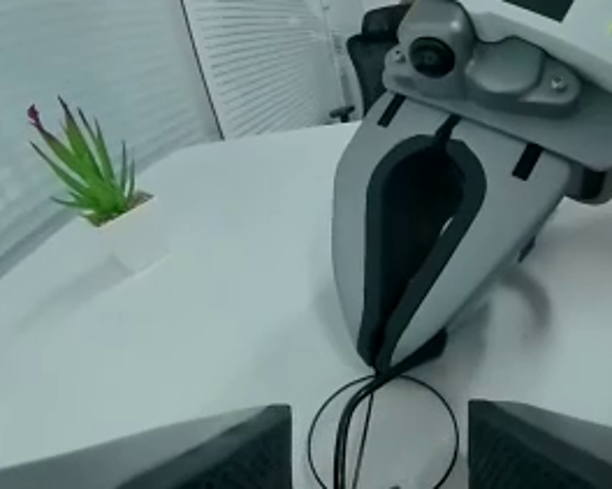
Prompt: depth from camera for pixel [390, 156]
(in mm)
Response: approx. 135 millimetres

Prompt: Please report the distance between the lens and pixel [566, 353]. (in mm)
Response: approx. 119 millimetres

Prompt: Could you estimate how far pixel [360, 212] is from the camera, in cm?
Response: approx. 13.9 centimetres

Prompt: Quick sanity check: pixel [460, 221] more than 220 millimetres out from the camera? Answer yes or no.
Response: no

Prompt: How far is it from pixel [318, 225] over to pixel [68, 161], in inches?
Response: approx. 7.1 inches

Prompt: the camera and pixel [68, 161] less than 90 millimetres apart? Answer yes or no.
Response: no

